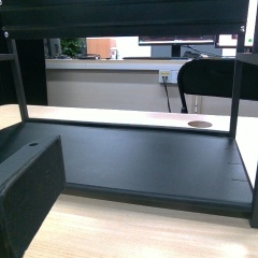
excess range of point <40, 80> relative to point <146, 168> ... 1.22 m
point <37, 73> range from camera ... 1.53 m
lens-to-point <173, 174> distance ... 0.32 m
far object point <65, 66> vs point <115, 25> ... point <65, 66>
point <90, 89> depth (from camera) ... 1.79 m
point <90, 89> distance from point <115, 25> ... 1.49 m
